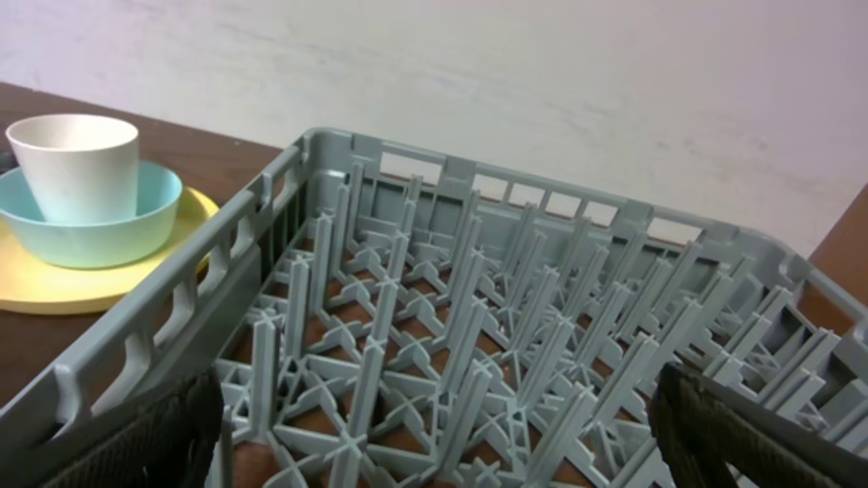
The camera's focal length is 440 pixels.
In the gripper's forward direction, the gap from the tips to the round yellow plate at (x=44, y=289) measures 184 mm.
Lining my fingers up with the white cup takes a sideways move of 241 mm left.
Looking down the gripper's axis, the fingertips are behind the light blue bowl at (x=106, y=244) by 206 mm.
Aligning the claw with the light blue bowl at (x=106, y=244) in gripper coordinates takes 230 mm left and 59 mm down.
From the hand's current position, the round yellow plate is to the left.
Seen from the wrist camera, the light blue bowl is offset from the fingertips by 230 mm left.
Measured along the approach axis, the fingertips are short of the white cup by 222 mm.
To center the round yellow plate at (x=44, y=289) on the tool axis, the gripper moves 266 mm left and 82 mm down.
